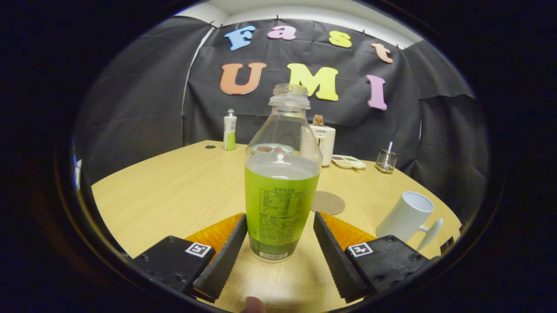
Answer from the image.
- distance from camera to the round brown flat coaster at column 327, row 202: 27.0 cm
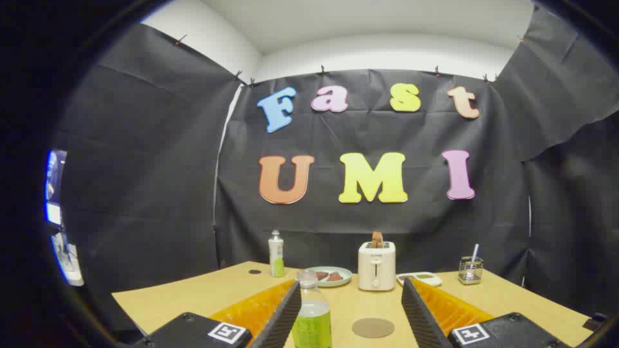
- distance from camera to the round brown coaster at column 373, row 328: 29.3 cm
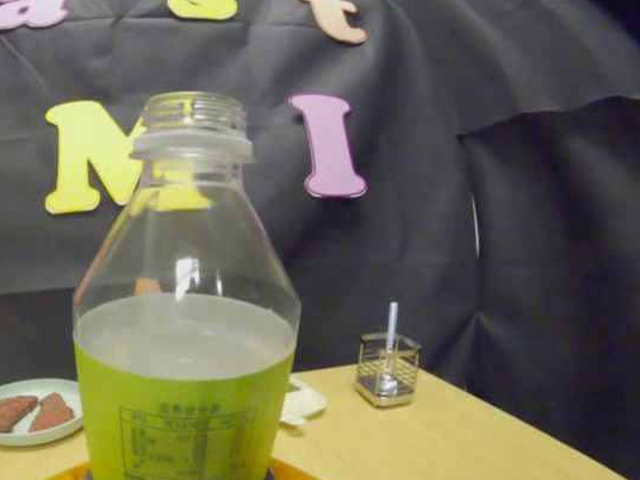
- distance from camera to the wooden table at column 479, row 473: 33.1 cm
